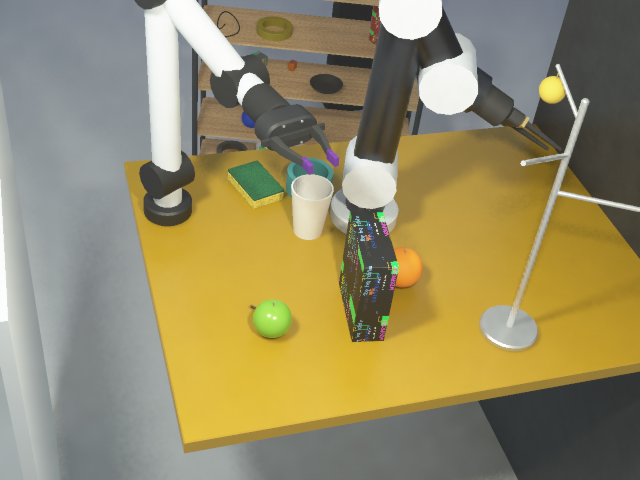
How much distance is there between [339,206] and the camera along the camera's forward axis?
1863 millimetres

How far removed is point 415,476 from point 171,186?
1.197 meters

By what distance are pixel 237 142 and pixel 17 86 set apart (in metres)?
1.091

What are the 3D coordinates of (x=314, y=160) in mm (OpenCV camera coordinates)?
(-12, -168, 1949)

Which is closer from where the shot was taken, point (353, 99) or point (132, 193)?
point (132, 193)

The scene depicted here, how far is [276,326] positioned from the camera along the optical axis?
5.208ft

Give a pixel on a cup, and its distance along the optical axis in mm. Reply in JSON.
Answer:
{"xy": [310, 210], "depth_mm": 1768}

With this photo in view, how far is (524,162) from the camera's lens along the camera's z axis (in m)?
1.303

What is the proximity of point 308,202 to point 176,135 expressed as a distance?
277 mm

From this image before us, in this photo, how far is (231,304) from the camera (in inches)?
66.09

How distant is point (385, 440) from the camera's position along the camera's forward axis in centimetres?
259.7

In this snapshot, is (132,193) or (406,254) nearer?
(406,254)

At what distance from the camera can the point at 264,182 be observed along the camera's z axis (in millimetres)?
1911

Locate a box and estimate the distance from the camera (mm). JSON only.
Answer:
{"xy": [368, 275], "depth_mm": 1529}

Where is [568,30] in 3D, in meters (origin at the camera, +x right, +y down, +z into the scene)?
(0.550, -0.464, 2.037)

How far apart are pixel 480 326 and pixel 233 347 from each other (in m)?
0.453

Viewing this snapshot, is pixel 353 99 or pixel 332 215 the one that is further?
pixel 353 99

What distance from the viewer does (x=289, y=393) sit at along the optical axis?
1538 mm

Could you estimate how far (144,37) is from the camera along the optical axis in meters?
4.109
